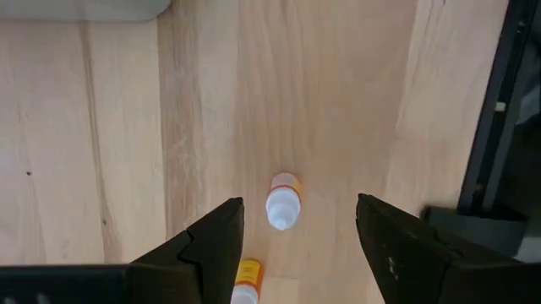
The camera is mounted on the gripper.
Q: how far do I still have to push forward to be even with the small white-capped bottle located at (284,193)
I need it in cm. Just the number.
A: 2.6
